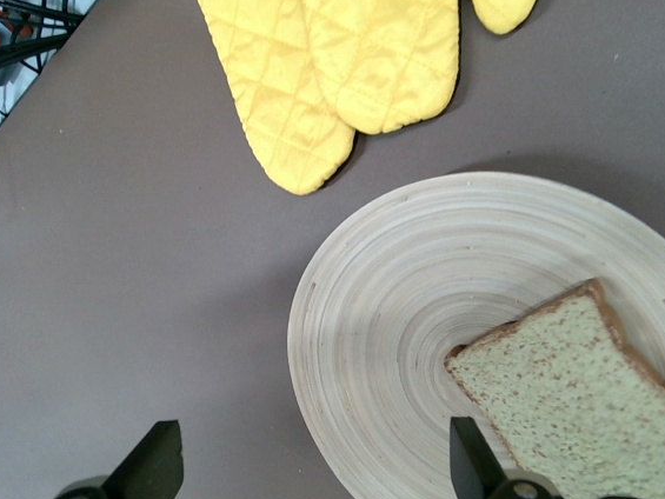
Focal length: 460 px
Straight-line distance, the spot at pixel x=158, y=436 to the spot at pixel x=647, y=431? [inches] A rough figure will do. 11 in.
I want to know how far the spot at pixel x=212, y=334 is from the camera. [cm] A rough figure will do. 49 cm.
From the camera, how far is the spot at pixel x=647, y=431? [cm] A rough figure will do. 27 cm.
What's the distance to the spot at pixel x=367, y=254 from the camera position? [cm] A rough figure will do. 33 cm.
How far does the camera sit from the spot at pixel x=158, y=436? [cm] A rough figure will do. 14 cm.
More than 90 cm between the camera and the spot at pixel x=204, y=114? No.
